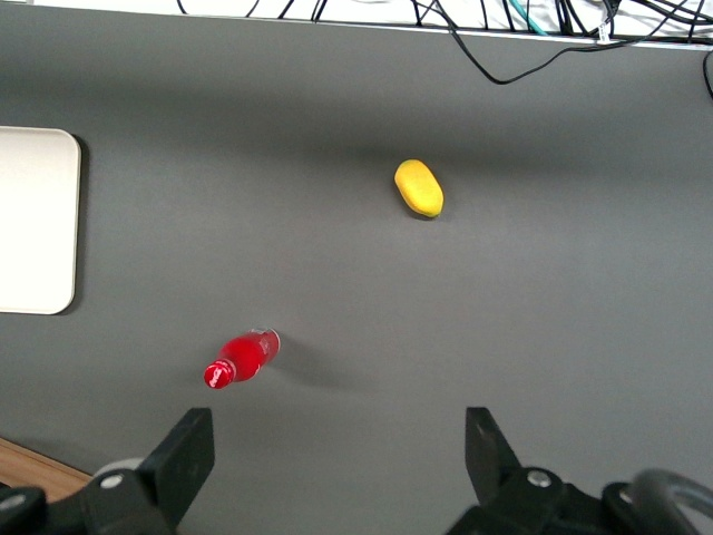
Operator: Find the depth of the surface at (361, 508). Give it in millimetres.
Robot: Approximately 660 millimetres.
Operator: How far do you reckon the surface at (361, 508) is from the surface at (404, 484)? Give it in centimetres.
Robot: Roughly 7.5 centimetres.
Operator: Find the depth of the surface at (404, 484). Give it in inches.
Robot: Its depth is about 25.7 inches.
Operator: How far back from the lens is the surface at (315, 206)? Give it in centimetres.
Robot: 63.6 centimetres or so.
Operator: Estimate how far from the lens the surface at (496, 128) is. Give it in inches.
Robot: Maybe 24.7 inches.
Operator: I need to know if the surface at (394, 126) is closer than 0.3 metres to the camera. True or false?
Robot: False.
